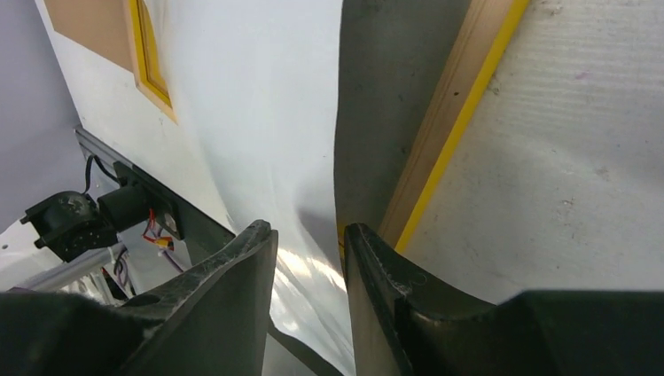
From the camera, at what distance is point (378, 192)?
0.257 meters

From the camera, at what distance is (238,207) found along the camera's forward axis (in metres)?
0.403

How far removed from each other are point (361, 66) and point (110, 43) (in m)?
0.376

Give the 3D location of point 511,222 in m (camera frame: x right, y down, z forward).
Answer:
(0.093, 0.018, 0.203)

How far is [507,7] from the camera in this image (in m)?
0.156

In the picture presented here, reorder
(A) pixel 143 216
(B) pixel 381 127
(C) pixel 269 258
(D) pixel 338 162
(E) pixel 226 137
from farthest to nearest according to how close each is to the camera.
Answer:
(A) pixel 143 216 > (E) pixel 226 137 > (D) pixel 338 162 > (B) pixel 381 127 > (C) pixel 269 258

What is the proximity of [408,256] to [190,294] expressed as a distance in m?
0.209

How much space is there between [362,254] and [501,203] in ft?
0.417

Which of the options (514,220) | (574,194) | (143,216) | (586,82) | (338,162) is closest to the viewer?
(586,82)

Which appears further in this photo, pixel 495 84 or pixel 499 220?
pixel 499 220

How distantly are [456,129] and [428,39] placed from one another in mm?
47

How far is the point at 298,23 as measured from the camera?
240mm

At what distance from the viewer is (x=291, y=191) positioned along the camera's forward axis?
32.6cm

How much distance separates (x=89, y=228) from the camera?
1.684ft

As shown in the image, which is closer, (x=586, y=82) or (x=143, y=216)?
(x=586, y=82)

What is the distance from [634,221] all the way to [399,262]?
0.129 meters

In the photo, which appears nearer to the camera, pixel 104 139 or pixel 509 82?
pixel 509 82

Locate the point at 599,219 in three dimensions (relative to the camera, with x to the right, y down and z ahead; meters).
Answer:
(0.119, 0.014, 0.174)

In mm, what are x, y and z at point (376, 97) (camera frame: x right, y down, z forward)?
(26, -53, 225)

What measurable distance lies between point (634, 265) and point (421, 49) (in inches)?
5.41

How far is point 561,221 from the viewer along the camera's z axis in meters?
0.185

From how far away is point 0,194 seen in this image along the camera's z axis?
27.24 inches

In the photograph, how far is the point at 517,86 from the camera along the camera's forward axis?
0.172 metres
